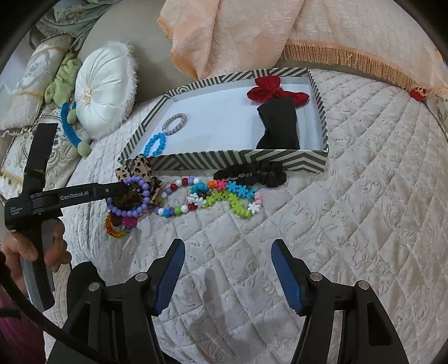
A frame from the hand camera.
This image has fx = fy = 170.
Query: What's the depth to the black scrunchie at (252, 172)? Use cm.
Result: The camera is 18.0 centimetres from the black scrunchie at (252, 172).
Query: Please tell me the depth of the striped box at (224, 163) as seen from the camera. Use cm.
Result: About 19.7 centimetres from the camera.
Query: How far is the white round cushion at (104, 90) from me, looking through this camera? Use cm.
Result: About 36.7 centimetres.
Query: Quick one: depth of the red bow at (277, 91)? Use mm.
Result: 234 millimetres from the camera.
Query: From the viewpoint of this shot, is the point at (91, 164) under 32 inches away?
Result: Yes
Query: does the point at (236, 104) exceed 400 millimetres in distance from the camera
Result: No
